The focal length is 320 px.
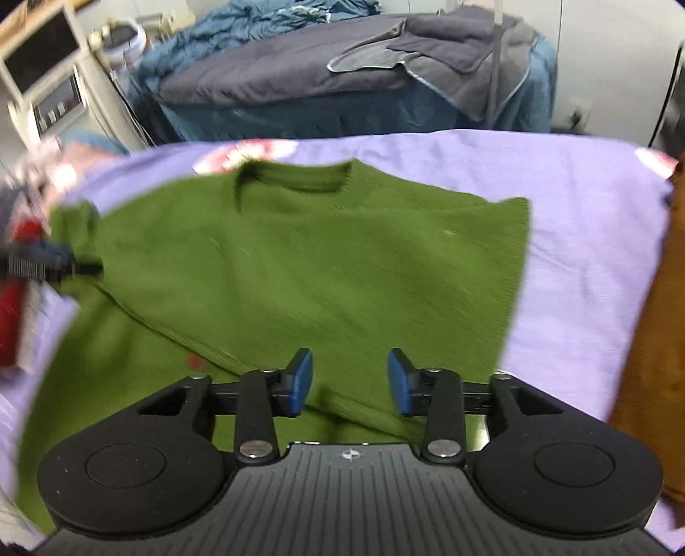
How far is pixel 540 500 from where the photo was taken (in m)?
0.039

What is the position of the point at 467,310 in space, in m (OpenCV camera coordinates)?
(0.075, 0.013, 0.195)

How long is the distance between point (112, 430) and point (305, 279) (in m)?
0.185

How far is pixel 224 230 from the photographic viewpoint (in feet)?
0.896

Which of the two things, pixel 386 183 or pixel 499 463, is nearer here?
pixel 499 463

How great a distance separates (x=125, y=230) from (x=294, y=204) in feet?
0.669

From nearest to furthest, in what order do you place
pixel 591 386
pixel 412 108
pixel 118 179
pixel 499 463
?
pixel 499 463, pixel 591 386, pixel 118 179, pixel 412 108

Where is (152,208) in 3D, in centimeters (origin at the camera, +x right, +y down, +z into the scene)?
(-22.6, -9.3, 30.8)

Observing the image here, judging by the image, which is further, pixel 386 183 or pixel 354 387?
pixel 386 183

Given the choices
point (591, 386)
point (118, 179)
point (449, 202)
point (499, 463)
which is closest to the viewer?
point (499, 463)

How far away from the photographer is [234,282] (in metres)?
0.239

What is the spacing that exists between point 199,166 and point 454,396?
0.403 metres

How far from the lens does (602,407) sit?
0.149 m

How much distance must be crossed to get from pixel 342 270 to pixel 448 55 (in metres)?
0.546

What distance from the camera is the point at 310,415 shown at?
0.610ft

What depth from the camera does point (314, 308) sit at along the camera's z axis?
21.9cm

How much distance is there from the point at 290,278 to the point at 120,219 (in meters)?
0.252

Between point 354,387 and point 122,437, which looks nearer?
point 122,437

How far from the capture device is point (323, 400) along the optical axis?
184mm

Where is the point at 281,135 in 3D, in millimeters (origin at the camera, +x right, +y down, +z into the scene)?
(-157, -351, 660)

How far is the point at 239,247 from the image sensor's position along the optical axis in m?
0.254

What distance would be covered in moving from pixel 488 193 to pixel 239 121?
64.4cm

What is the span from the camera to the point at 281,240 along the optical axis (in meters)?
0.256
